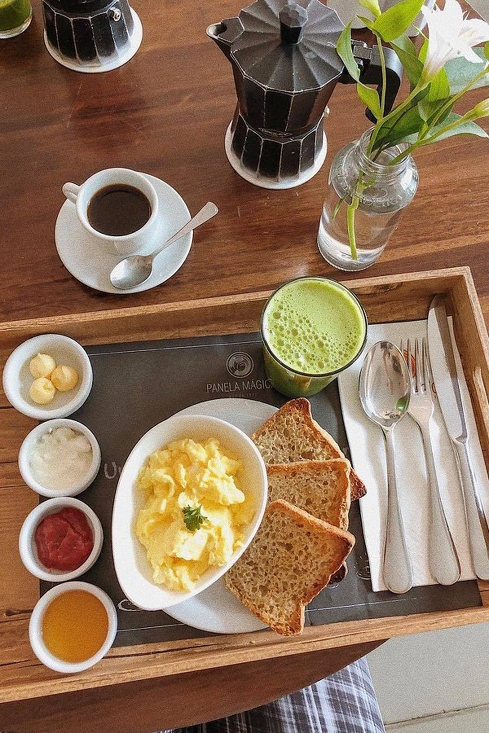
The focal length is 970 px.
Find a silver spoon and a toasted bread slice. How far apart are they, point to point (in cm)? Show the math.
Silver spoon: pixel (388, 415), depth: about 78.3 cm
Toasted bread slice: pixel (287, 565), depth: about 73.6 cm
Gap in the image plane: about 13.9 cm
Depth gap = 78.3 - 73.6 = 4.7 cm
Straight-line distance = sqrt(gap in the image plane^2 + depth gap^2) = sqrt(13.9^2 + 4.7^2) = 14.7 cm
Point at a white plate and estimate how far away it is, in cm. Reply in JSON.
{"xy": [217, 595], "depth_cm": 73.0}
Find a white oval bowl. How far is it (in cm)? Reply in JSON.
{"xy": [132, 503], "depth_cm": 70.4}
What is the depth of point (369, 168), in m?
0.744
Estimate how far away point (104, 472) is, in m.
0.765
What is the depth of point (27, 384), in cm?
77.8
